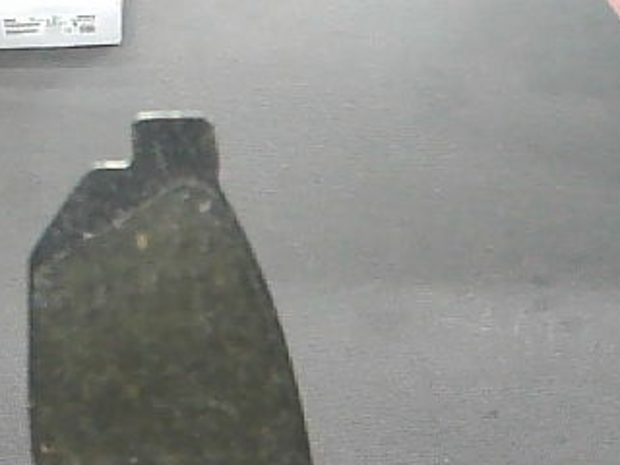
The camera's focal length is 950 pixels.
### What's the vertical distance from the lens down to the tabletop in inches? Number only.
13.2

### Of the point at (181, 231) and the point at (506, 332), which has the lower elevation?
point at (506, 332)

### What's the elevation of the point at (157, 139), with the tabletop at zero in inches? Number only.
11.2

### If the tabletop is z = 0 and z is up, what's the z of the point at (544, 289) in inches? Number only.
0.0

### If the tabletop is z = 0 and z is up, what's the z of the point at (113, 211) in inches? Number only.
11.0

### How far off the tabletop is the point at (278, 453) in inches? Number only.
10.0

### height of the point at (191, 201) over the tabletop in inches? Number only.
11.0

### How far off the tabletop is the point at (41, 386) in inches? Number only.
10.4

